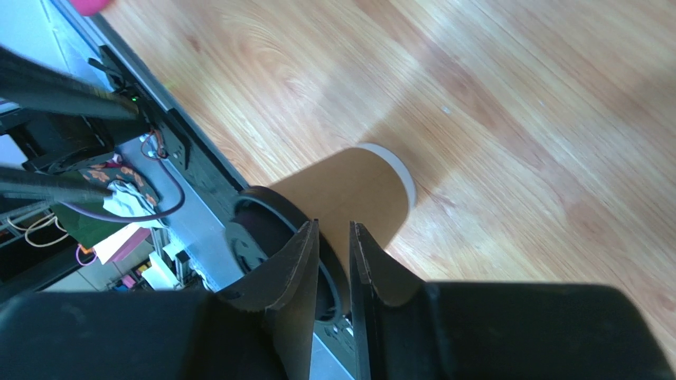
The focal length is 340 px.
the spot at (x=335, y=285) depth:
15.9 cm
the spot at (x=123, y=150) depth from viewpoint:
73.3 cm
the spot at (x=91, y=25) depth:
48.4 cm
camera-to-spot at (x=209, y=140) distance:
42.7 cm
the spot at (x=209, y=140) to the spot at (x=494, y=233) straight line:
35.0 cm
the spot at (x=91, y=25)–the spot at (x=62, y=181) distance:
45.9 cm
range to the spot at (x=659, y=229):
14.1 cm
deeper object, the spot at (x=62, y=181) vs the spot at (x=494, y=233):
the spot at (x=494, y=233)
